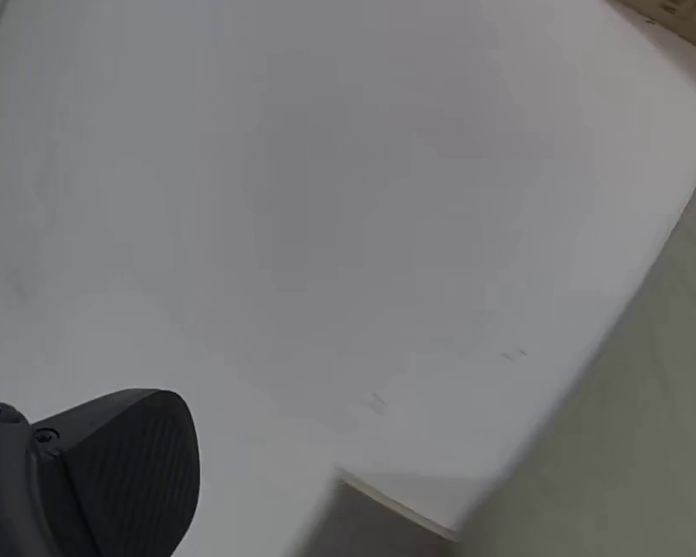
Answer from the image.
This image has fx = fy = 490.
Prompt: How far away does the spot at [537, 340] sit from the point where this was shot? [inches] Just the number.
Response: 46.5

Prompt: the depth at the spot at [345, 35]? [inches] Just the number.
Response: 47.2

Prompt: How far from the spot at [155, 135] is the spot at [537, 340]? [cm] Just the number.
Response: 127.2

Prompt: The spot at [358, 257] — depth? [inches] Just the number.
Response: 51.0

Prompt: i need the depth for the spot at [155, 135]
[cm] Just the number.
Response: 145.5

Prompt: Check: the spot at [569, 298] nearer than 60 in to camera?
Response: yes

